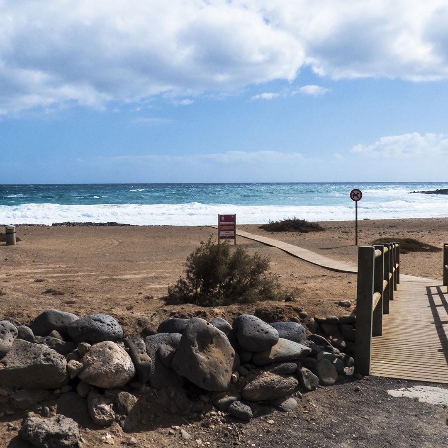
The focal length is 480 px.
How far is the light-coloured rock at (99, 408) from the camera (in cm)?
399.6
